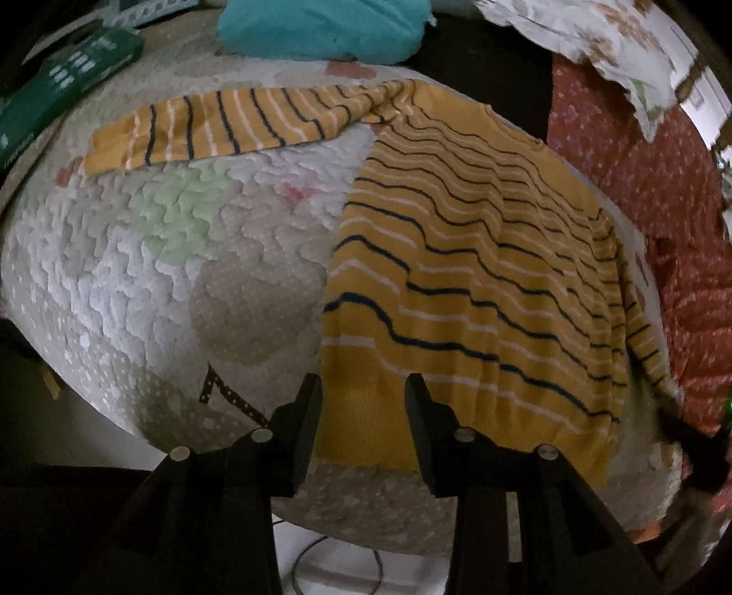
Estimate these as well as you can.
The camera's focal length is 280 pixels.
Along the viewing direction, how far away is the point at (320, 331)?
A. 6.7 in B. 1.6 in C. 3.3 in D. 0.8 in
A
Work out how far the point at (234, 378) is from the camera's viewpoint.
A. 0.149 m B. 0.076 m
A
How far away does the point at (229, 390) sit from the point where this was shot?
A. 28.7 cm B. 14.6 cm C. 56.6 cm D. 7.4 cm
B
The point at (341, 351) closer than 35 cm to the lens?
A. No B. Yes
B
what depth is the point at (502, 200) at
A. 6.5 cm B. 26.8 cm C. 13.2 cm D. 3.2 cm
B
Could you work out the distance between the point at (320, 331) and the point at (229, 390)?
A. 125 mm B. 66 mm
B
